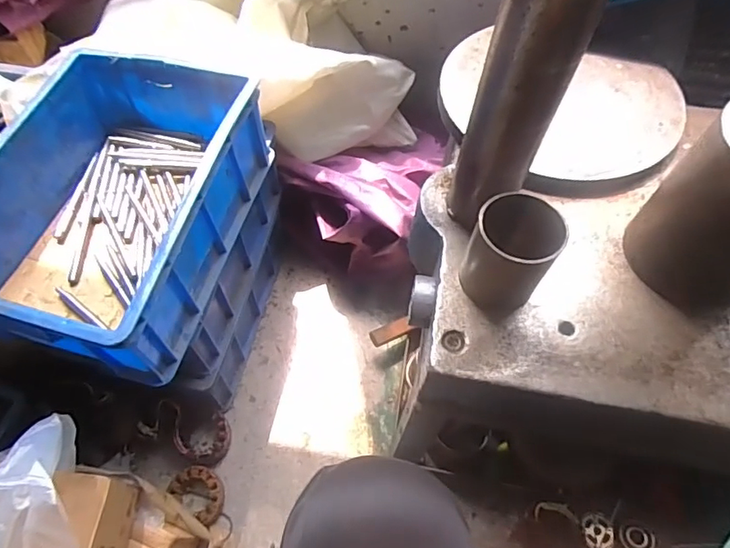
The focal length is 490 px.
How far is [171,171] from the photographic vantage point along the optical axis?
0.719 m

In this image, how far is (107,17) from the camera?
763mm

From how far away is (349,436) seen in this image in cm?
83.2

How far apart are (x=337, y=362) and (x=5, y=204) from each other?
56.6 cm

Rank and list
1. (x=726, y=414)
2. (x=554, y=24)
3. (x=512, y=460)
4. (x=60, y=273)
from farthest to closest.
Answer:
(x=512, y=460)
(x=60, y=273)
(x=726, y=414)
(x=554, y=24)

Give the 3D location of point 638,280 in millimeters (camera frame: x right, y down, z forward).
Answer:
(254, 6, 485)

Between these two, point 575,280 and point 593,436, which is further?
point 593,436

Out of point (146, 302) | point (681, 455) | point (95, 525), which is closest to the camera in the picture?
point (146, 302)

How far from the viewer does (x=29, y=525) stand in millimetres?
453

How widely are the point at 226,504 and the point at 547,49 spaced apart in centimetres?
74.7

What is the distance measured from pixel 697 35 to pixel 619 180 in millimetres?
286

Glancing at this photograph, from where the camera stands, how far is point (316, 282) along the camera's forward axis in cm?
96.9

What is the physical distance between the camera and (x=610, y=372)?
1.443 ft

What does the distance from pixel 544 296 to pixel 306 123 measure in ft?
1.795

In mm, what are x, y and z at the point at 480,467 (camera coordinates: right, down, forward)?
(179, 304, 794)

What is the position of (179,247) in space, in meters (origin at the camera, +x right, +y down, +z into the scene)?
(-0.206, -0.029, 0.531)

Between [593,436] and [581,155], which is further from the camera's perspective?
[593,436]

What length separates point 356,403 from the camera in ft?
2.814

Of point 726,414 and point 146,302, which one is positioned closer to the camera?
point 726,414

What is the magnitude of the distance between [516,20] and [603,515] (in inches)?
28.80

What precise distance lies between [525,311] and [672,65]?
457mm

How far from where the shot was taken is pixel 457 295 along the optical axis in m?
0.470

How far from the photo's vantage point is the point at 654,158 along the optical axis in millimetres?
551
